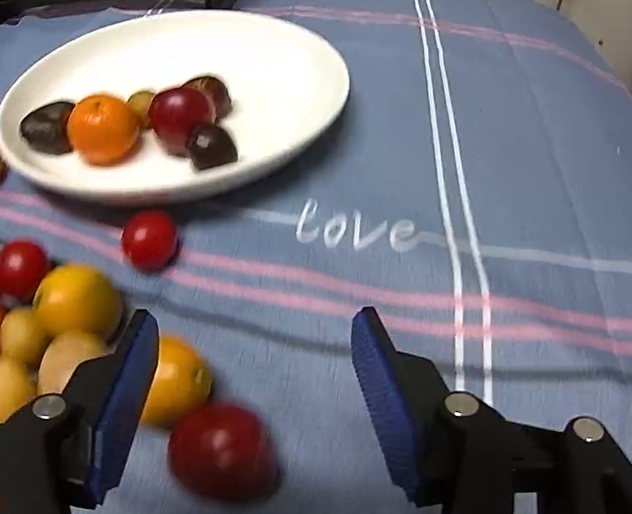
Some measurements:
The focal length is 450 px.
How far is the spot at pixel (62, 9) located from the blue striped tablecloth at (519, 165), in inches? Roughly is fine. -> 22 in.
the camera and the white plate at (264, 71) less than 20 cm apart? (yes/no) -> No.
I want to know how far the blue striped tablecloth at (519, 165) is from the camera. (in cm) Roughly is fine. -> 27 cm.
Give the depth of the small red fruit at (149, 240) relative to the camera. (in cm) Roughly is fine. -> 21 cm.
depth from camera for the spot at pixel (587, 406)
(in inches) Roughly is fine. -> 7 in.
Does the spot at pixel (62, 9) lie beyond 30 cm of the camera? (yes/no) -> Yes.
